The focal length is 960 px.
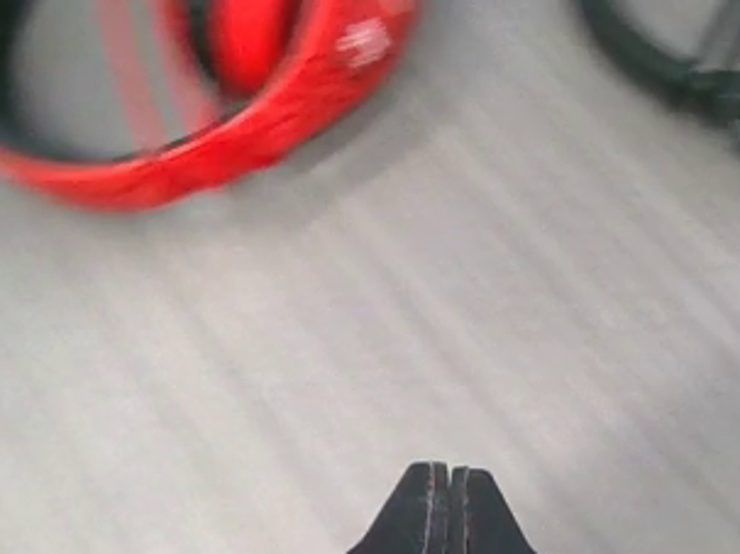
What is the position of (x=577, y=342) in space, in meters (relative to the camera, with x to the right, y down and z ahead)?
(0.075, 0.024, 0.337)

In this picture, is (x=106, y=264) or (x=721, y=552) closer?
(x=721, y=552)

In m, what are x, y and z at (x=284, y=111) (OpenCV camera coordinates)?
(-0.028, -0.056, 0.337)

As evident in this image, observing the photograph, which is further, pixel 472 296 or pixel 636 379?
pixel 472 296

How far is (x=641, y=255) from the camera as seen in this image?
13.59 inches

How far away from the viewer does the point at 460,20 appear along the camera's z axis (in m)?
0.395

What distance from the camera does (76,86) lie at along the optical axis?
410 millimetres

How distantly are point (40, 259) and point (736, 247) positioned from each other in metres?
0.265

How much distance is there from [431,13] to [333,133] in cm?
6.5

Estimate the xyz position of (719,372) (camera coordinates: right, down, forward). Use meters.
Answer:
(0.123, 0.033, 0.324)

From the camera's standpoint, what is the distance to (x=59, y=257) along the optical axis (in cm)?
38.8

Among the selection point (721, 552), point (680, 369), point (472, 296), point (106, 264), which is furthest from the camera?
point (106, 264)

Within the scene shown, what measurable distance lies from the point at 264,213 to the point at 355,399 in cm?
8.3

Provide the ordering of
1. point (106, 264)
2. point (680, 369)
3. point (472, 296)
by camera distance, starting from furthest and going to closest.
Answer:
point (106, 264), point (472, 296), point (680, 369)

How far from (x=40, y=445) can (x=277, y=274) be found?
107 mm

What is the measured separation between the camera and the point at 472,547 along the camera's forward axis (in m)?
0.102

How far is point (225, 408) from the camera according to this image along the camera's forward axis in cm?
35.2

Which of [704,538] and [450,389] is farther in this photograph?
[450,389]

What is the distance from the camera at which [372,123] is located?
0.385 m

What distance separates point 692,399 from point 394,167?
0.143m

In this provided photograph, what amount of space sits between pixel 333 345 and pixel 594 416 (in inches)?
3.87

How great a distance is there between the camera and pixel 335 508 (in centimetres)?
33.1

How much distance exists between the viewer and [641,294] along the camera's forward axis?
13.37 inches
